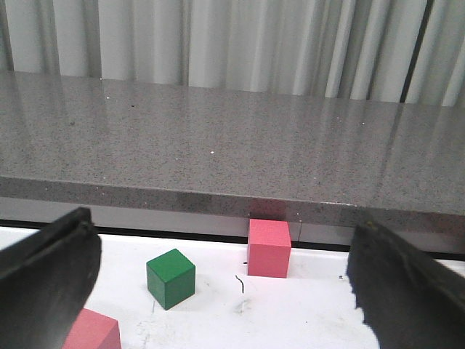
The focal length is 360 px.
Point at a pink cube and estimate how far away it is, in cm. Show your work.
Location: (269, 249)
Edge pixels: (267, 275), (271, 220)
Size in pixels = √((271 − 267)² + (275 − 220)²) = 55 px
Real size ≈ 8.1 cm
Depth = focal length × real size ÷ size in pixels = 360 × 8.1 ÷ 55 = 53.0 cm
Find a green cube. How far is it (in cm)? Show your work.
Location: (170, 272)
Edge pixels: (158, 256), (184, 299)
Size in pixels = √((184 − 158)² + (299 − 256)²) = 50 px
Real size ≈ 6.6 cm
Depth = focal length × real size ÷ size in pixels = 360 × 6.6 ÷ 50 = 47.5 cm
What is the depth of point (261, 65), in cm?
109.1
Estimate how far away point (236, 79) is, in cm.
114.1
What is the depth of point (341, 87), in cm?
114.4
